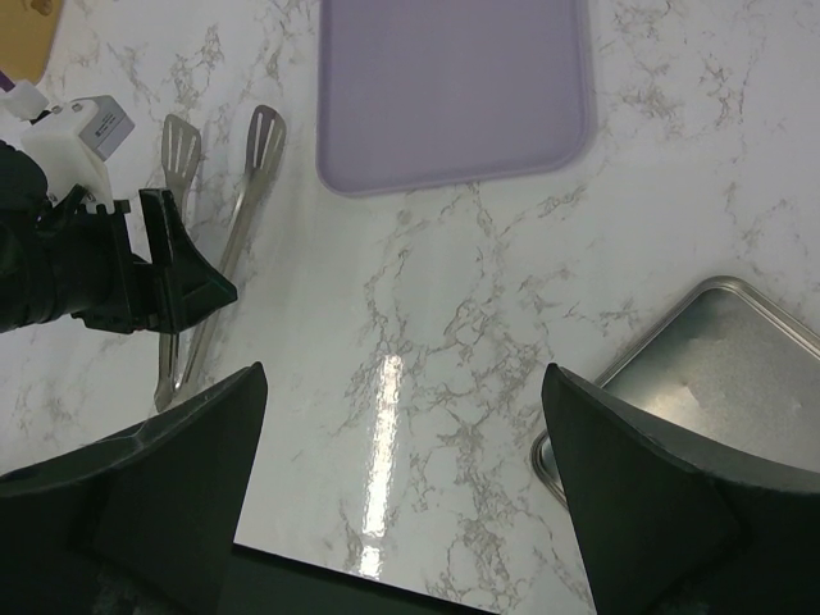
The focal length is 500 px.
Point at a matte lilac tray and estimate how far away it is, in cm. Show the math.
Pixel: (442, 90)
Edges: (319, 97), (587, 97)
Apparent size = 587 - 319 = 268 px
True size ≈ 22.8 cm
Depth = focal length * true size / apparent size = 500 * 22.8 / 268 = 42.5 cm
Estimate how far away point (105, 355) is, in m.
0.483
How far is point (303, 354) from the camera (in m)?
0.418
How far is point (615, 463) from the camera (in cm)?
9.7
